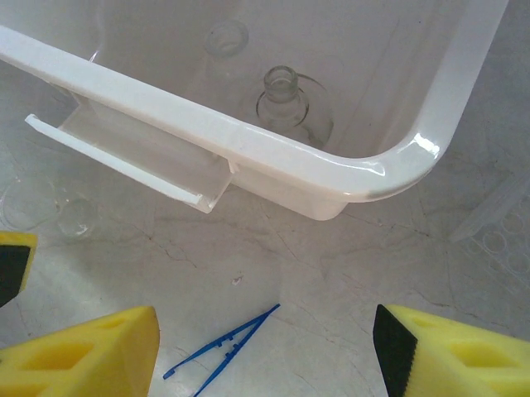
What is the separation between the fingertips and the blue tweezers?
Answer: Estimated at 183mm.
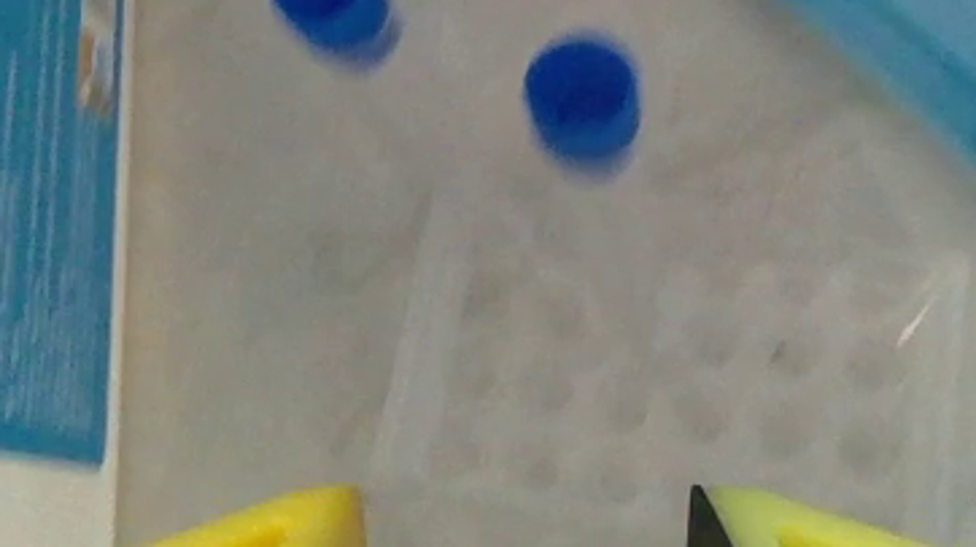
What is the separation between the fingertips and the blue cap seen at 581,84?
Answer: Estimated at 63mm.
